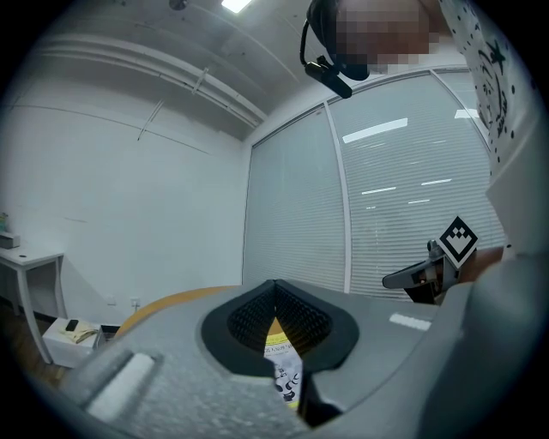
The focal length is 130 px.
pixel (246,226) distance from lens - 151 cm.
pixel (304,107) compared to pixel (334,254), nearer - Pixel (334,254).
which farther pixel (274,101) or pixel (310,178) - Pixel (274,101).
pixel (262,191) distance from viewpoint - 143 cm.
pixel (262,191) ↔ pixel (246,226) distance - 46 cm.
